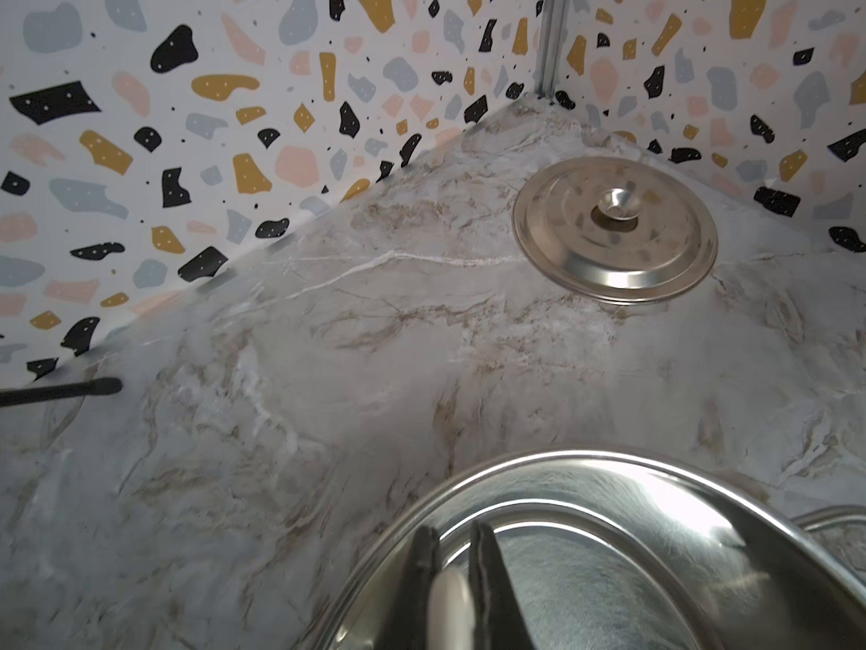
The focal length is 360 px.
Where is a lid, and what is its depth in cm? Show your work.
Pixel: (563, 236)
Endpoints: (518, 192), (712, 267)
Size in pixels = sqrt((712 - 518)^2 + (267 - 192)^2) = 208 px
Physical size ≈ 26.2 cm
Depth = focal length * physical size / size in pixels = 360 * 26.2 / 208 = 45.3 cm
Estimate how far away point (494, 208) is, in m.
0.51
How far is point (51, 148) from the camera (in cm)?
32.8
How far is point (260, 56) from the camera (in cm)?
39.0
